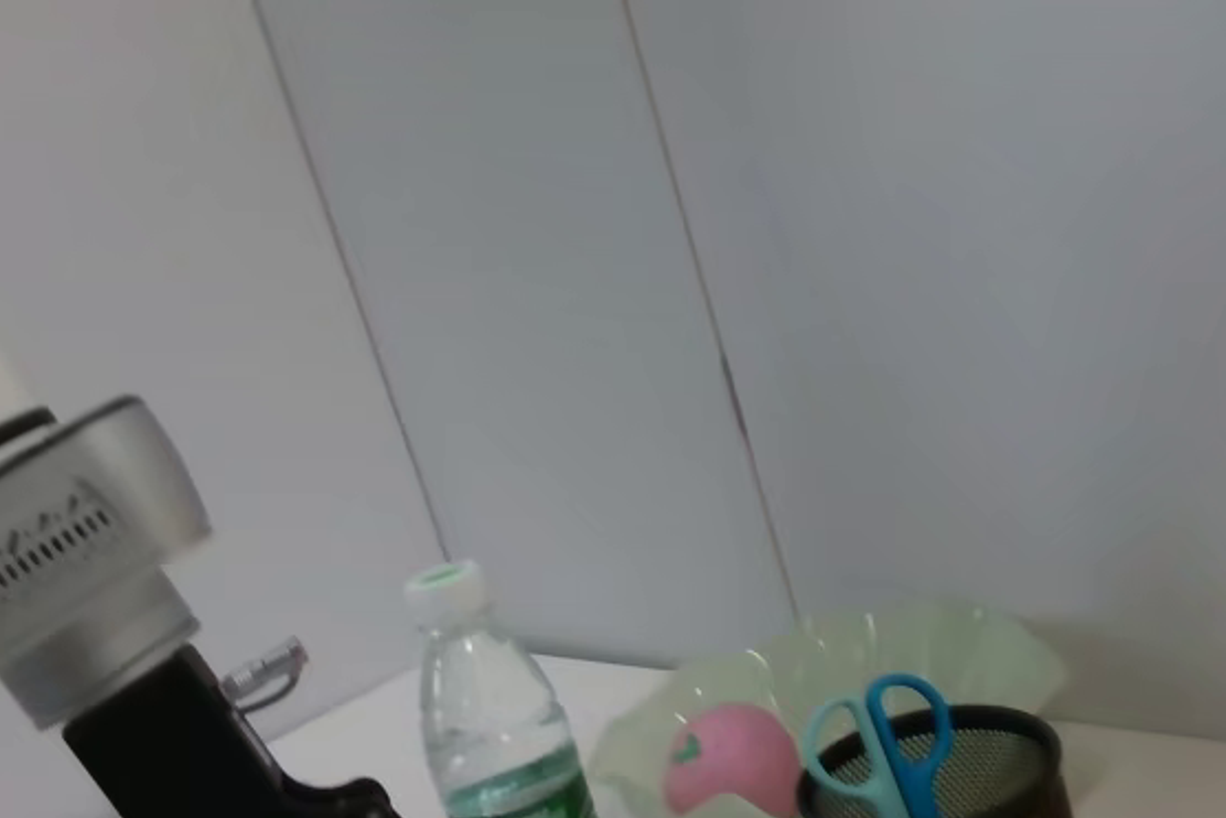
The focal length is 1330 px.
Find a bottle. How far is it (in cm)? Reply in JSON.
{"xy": [510, 783], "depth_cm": 53.4}
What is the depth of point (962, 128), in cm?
56.7
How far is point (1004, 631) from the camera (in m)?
0.630
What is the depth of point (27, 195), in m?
0.882
